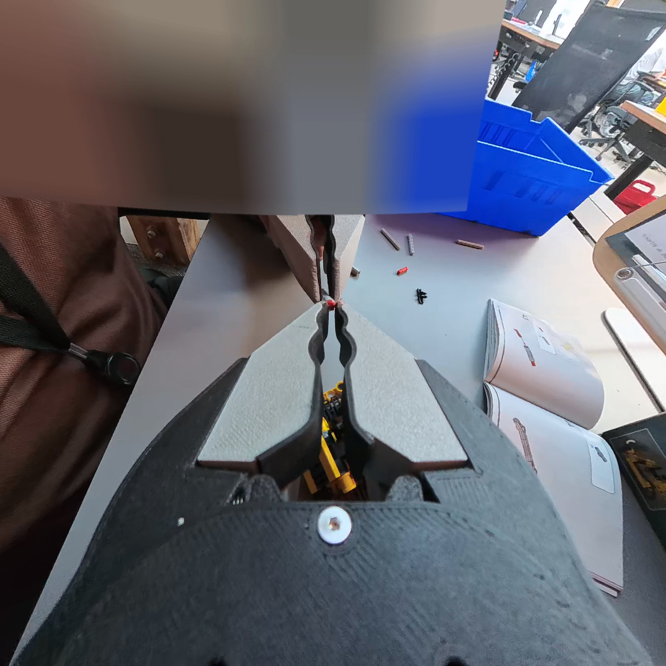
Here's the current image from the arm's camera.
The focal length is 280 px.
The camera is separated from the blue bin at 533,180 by 0.364 meters.
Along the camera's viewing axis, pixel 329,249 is 0.172 meters out.
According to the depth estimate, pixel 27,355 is 0.187 meters from the camera.
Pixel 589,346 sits 0.320 meters from the camera.
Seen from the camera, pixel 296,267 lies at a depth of 0.168 meters.
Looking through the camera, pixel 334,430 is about 0.160 meters away.
